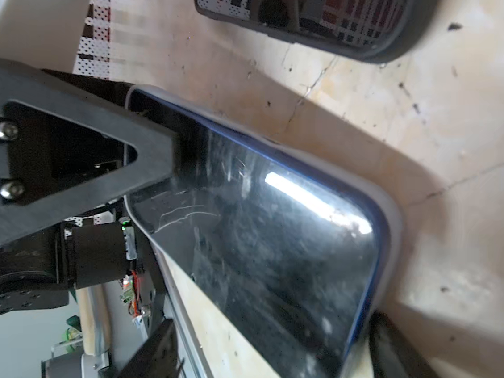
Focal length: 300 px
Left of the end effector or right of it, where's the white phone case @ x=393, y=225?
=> right
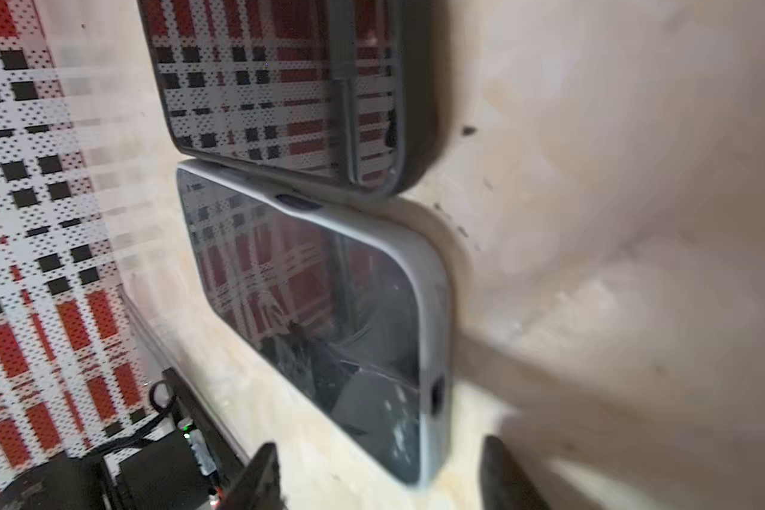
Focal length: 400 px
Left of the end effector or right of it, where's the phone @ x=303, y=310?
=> left
